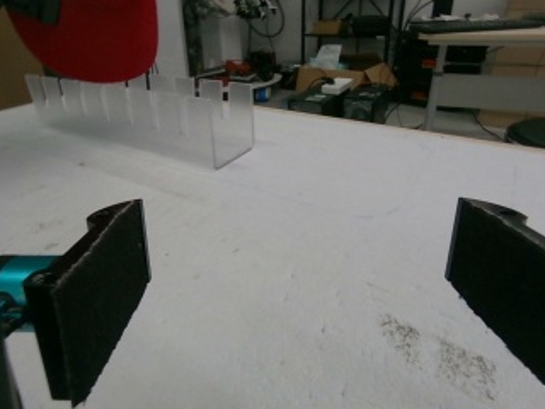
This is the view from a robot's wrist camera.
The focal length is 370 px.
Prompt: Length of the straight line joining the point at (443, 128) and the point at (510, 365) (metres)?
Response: Around 2.730 metres, point to point.

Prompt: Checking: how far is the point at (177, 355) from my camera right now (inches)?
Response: 6.8 inches, roughly.

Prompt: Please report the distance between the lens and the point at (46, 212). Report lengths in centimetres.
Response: I'd estimate 28.5 centimetres.

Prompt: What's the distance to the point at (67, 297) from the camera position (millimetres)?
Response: Estimated at 62 millimetres.

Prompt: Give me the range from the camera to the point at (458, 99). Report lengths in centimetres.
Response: 184.3 centimetres.

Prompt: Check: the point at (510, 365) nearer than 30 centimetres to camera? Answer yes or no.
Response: yes

